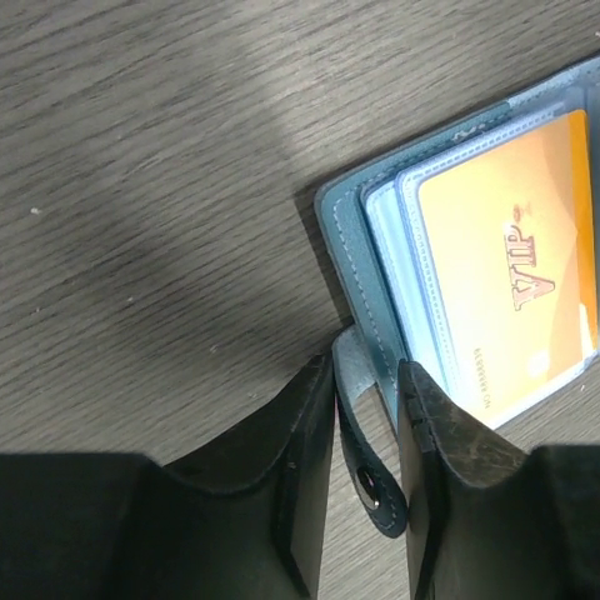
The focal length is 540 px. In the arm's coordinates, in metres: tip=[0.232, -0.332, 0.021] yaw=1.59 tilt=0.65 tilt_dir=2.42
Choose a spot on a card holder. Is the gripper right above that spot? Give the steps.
Card holder: pixel (396, 278)
Going straight down, the gripper lands at: (357, 364)
Error right in the picture: about 0.008 m
Error up in the picture: about 0.028 m
Picture right, in the arm's axes = (cos(yaw), sin(yaw)) = (cos(1.59), sin(1.59)) = (-0.019, 1.000)
Picture up, in the arm's axes = (-sin(yaw), cos(yaw)) = (-1.000, -0.019)
Move = error right * picture right + error up * picture up = 0.008 * (-0.019, 1.000) + 0.028 * (-1.000, -0.019) = (-0.028, 0.007) m
New position = tip + move = (0.232, -0.332) + (-0.028, 0.007) = (0.204, -0.325) m
Length of the move = sqrt((-0.028)^2 + 0.007^2) = 0.029 m
Lined up (within 0.02 m)? 0.029 >= 0.02, so no
